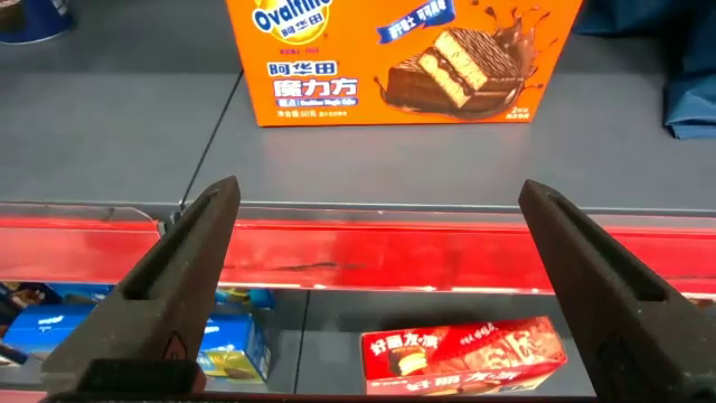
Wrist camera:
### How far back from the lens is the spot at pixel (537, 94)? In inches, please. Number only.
9.2

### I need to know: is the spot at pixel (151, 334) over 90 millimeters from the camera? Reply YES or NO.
NO

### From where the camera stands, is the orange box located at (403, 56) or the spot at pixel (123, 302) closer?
spot at pixel (123, 302)

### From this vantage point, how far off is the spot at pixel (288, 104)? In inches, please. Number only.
9.6

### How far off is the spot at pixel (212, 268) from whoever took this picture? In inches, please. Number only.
3.9

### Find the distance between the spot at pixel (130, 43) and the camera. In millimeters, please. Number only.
333

